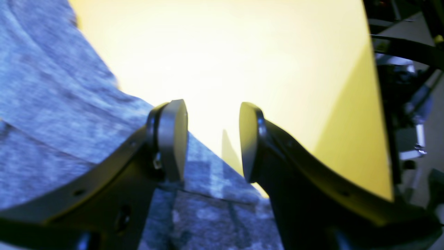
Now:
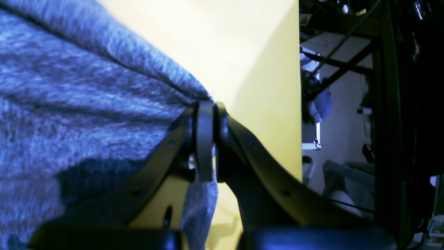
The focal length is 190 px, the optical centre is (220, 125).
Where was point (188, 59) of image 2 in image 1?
hidden
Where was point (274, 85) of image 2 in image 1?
[345, 151]
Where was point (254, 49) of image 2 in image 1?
[317, 121]
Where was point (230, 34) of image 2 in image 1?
[290, 117]
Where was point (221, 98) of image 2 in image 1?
hidden
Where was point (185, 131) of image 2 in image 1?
on the gripper
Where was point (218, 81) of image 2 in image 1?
hidden
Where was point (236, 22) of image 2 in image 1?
[294, 102]
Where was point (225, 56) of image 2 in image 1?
hidden
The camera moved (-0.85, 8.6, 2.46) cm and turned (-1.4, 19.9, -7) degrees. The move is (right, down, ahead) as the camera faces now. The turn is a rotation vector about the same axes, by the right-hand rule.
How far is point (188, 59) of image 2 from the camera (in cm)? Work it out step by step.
In image 1: hidden, so can't triangulate
Estimated depth ≈ 17.3 cm
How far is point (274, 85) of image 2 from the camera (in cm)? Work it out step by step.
In image 1: (345, 151)
Lens distortion: small
With the camera's turn undone = (345, 151) rotated by (1.4, -19.9, 7) degrees = (262, 152)
Parallax in y = 152 - 85 = 67 px
Pixels from centre = 152 - 125 = 27 px
Depth = (focal length × move down - pixels from centre × move ahead) / parallax = (190 × 8.6 - 27 × 2.46) / 67 = (1634 - 66.42) / 67 = 1567.58 / 67 = 23.4 cm
